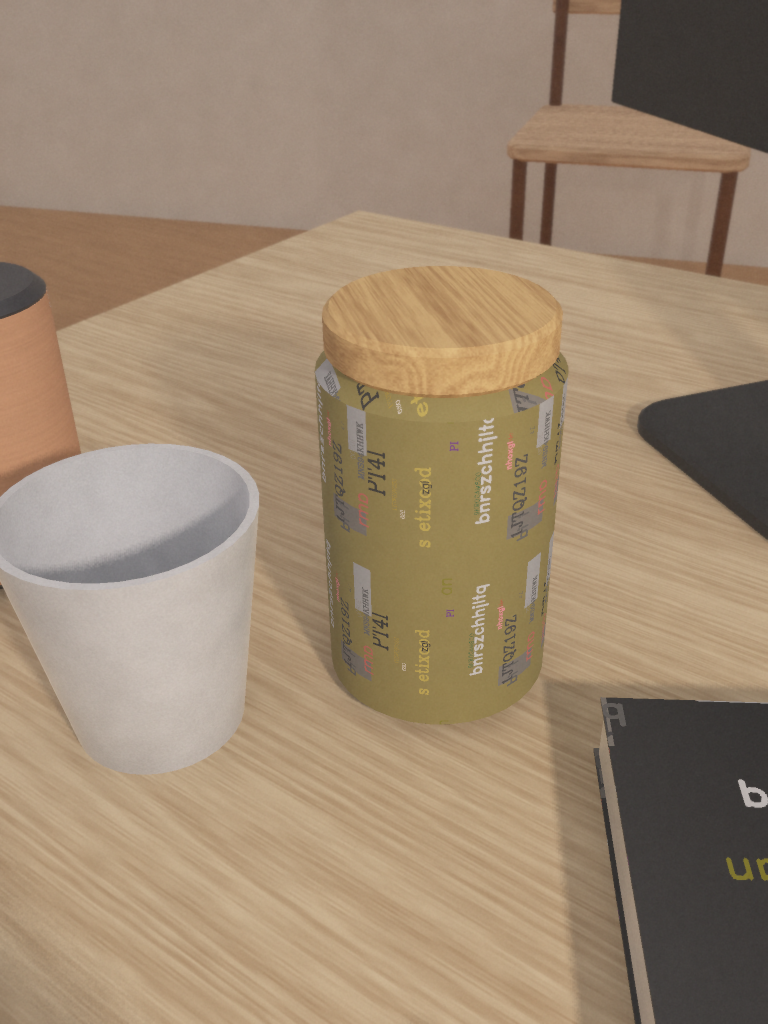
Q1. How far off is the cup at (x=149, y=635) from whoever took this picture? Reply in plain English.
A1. The z-distance from the camera to the cup at (x=149, y=635) is 28.7 cm.

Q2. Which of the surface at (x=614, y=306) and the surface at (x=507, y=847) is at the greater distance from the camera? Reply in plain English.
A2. Out of the surface at (x=614, y=306) and the surface at (x=507, y=847), the one further from the camera is the surface at (x=614, y=306).

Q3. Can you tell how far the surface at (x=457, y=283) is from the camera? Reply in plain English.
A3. The estimated depth of the surface at (x=457, y=283) from the camera is 31.3 cm.

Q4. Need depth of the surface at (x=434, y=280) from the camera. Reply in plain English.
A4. Judging by eye, the surface at (x=434, y=280) is 31.5 cm from the camera.

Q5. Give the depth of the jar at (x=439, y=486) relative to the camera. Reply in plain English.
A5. The camera sees the jar at (x=439, y=486) at a depth of 28.7 cm.

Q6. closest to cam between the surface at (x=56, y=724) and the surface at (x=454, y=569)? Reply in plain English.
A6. In this photo, of the surface at (x=56, y=724) and the surface at (x=454, y=569), the one closer to the camera is the surface at (x=454, y=569).

